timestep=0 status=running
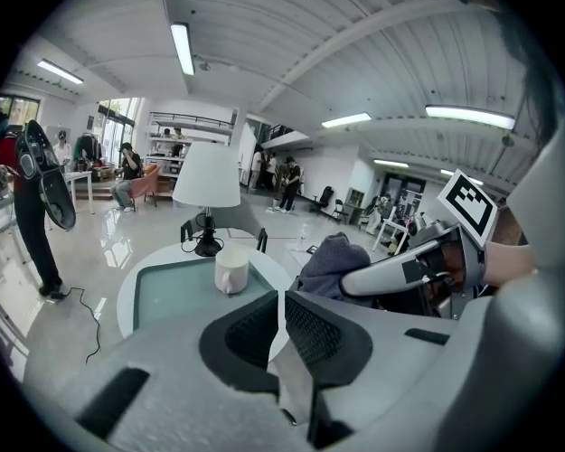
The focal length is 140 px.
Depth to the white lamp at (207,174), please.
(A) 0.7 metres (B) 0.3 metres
(B)
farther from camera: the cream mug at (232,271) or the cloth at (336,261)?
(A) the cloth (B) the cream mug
(B)
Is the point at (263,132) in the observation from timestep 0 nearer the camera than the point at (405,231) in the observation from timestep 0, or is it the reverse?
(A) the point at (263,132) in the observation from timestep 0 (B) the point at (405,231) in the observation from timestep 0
(B)
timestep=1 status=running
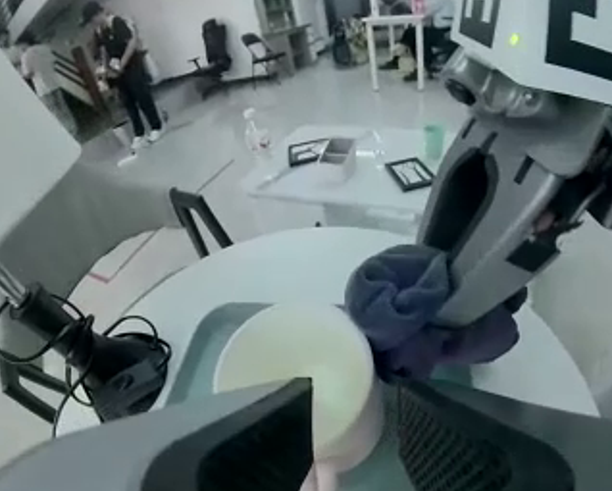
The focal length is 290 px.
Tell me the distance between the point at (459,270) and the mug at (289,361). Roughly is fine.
0.1 metres.
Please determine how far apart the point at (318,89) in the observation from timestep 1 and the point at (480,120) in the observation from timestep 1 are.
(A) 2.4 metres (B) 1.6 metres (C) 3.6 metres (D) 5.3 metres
(C)
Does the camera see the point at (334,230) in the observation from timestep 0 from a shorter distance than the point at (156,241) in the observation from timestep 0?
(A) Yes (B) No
(B)
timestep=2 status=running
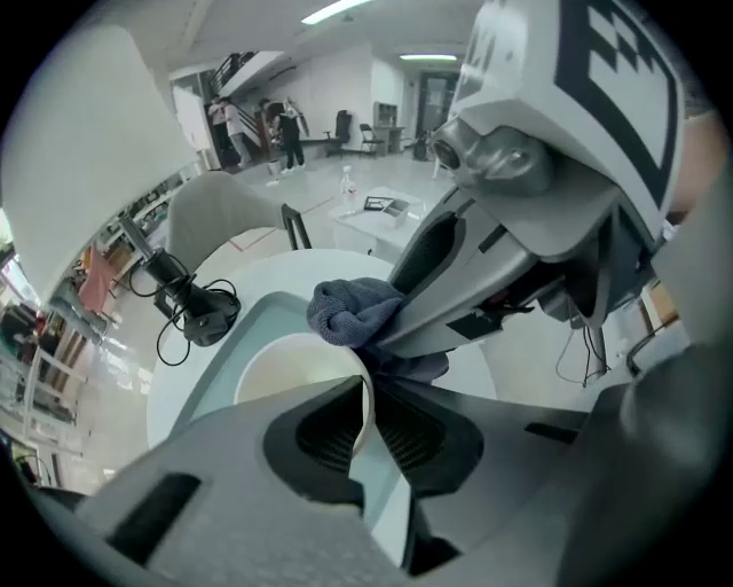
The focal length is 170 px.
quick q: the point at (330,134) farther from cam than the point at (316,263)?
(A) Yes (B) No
(A)
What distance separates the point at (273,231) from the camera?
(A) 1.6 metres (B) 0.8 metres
(A)
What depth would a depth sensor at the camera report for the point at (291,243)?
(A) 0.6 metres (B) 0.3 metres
(A)
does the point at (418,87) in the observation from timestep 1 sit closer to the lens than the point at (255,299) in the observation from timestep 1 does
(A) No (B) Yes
(A)
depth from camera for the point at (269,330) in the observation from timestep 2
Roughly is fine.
0.2 metres.
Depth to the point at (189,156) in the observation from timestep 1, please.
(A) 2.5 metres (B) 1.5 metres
(A)
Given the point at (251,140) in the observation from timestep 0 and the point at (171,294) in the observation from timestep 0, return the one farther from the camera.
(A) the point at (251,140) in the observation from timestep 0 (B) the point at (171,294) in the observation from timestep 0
(A)
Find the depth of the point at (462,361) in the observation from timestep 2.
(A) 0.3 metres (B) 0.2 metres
(B)
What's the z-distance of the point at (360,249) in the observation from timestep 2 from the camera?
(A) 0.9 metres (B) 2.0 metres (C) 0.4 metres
(A)
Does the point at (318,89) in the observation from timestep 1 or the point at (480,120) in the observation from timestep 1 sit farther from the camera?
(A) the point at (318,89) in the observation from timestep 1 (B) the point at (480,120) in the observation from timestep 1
(A)
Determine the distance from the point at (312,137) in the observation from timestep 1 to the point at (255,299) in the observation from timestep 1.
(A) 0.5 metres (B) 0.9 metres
(B)
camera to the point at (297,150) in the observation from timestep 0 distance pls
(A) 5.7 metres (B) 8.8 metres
(A)
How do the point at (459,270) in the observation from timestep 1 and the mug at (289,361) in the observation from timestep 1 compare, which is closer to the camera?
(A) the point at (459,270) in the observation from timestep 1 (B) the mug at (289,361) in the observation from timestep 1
(A)
